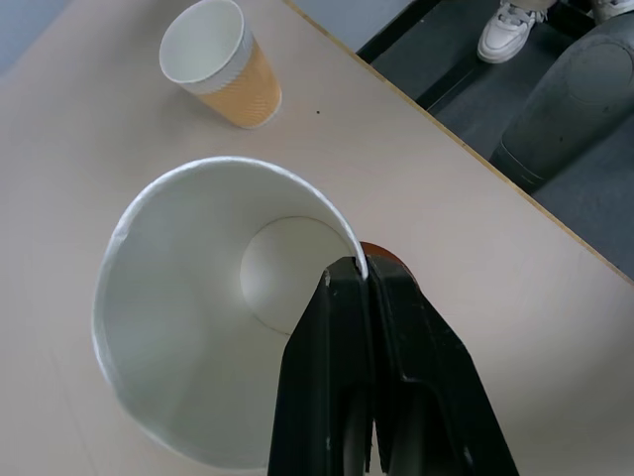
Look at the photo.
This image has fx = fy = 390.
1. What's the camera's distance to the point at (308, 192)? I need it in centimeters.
9.1 cm
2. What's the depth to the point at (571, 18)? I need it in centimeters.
90.8 cm
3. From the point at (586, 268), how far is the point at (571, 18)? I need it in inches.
38.0 in
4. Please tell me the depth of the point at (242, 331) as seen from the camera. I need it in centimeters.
15.0 cm
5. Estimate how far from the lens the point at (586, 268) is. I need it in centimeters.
23.9 cm
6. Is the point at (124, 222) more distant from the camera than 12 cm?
No
